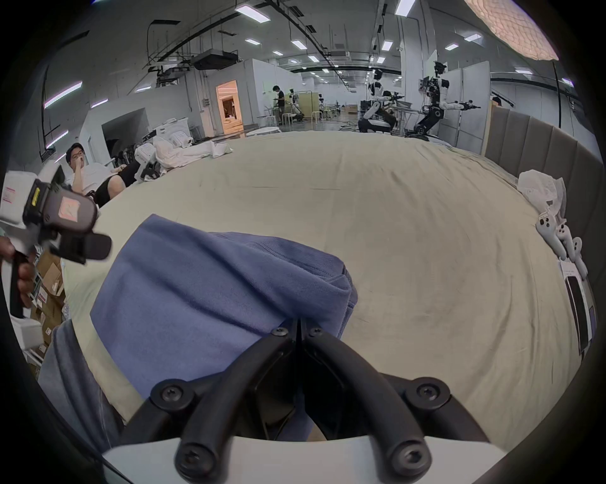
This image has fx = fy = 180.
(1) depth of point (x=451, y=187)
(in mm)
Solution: 286 millimetres
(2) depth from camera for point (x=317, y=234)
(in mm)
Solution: 205 millimetres
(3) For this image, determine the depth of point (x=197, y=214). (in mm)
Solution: 261 millimetres
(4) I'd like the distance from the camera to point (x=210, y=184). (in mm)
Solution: 354 millimetres
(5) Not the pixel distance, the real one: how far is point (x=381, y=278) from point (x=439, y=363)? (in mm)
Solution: 95 millimetres
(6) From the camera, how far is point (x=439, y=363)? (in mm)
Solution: 93 millimetres
